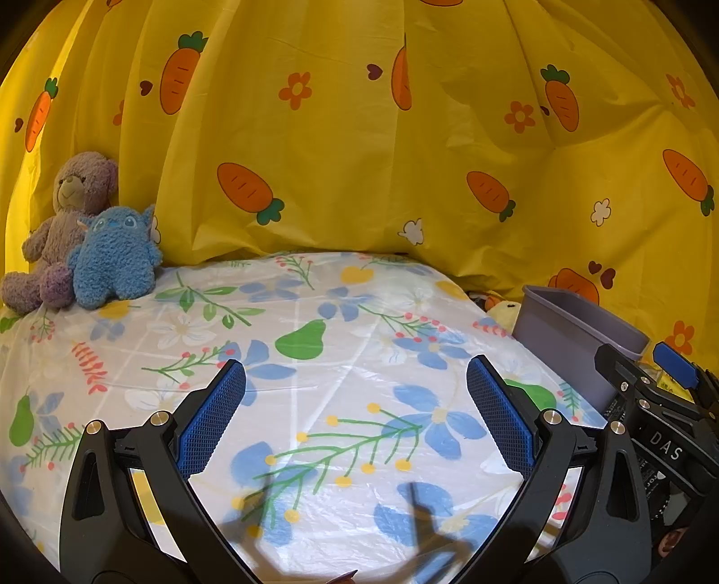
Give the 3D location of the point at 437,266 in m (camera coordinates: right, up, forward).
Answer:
(0.190, 0.047, 0.615)

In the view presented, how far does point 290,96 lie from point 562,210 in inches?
26.97

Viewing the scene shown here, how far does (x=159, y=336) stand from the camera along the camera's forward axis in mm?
290

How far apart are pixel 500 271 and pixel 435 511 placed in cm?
66.2

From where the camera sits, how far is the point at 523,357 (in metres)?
0.32

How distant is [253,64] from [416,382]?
1.986 ft

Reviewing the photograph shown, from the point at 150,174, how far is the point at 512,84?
79.6 cm

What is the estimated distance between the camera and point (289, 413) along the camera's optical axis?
0.23 meters

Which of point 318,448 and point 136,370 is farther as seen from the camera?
point 136,370

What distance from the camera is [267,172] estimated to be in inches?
19.54

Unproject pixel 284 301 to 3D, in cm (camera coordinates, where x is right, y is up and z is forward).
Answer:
(-11.1, -2.4, 41.5)

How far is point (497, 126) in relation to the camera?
50.4 centimetres

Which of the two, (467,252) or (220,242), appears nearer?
(220,242)

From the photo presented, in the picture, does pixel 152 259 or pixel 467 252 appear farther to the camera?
pixel 467 252

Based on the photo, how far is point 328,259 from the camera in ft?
1.76

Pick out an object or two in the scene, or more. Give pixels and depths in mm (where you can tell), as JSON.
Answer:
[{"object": "purple teddy bear", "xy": [59, 225]}, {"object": "yellow plush", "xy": [506, 312], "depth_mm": 513}, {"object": "blue plush toy", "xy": [113, 256]}, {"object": "yellow carrot-print curtain", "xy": [360, 135], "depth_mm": 425}, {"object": "floral cover", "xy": [315, 382], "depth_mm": 270}]

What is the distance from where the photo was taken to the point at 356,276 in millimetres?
502

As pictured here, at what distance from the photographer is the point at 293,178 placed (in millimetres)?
502
